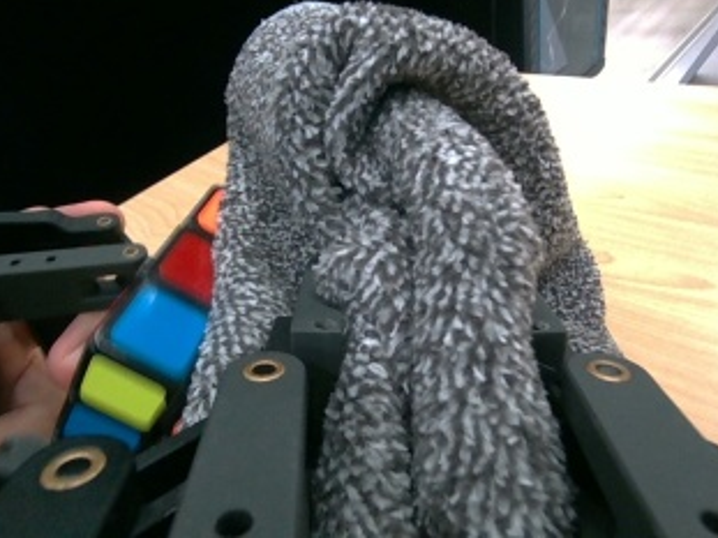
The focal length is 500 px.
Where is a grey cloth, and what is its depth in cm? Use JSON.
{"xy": [421, 248], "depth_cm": 7.8}
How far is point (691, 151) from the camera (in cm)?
35.2
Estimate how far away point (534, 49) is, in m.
1.462
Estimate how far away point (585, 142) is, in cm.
39.3
